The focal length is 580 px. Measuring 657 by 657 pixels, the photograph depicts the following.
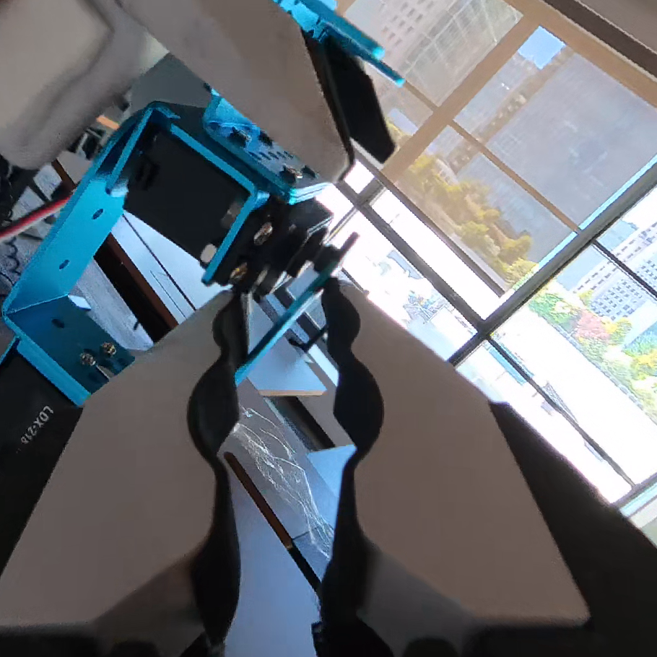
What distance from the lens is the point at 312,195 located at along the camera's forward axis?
0.438 ft

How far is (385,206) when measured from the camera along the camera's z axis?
399.7cm

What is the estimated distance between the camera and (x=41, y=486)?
0.253 ft

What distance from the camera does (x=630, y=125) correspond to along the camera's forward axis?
3.407m

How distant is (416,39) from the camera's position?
3976 millimetres

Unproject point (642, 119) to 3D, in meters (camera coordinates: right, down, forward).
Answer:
(1.719, -1.158, 3.387)

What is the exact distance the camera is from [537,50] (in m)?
3.647

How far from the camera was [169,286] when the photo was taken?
192.5 centimetres

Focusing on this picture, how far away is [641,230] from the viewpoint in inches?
132.88

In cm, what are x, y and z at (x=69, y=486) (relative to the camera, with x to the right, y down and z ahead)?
(-3.6, 2.2, 7.7)

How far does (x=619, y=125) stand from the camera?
3433mm
